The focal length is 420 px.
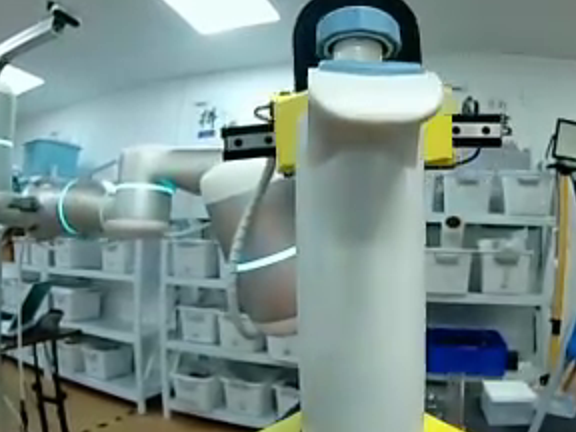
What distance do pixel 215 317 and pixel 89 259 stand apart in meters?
1.359

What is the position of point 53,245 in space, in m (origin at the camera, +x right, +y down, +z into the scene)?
(-2.062, 0.188, 3.265)

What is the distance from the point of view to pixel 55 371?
1.650m

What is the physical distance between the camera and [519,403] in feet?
2.319

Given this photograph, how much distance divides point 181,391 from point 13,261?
241.4cm

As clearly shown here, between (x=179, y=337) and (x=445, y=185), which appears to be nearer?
(x=445, y=185)

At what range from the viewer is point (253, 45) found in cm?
295.3

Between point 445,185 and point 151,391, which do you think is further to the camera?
point 151,391

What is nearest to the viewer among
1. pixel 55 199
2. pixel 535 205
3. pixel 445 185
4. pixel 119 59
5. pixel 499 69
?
pixel 55 199

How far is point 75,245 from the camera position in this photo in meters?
3.110

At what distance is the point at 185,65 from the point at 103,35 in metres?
0.788

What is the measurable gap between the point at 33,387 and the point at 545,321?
2.892 meters

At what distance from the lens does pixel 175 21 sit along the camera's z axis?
262.6 centimetres

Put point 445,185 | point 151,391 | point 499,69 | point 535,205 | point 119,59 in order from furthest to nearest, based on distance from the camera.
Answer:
point 119,59, point 151,391, point 499,69, point 445,185, point 535,205

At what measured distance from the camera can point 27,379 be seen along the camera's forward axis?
302.7 cm

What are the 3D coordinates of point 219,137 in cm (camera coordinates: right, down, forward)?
(-55.5, -62.6, 328.6)

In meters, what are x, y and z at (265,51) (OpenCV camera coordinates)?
(-0.210, -1.252, 3.049)

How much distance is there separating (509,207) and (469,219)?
0.750 feet

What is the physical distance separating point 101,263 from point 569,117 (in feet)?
11.971

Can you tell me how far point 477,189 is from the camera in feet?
6.803

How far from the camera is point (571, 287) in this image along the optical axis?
218.2 centimetres

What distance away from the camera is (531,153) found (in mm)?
2423

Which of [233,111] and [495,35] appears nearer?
[495,35]
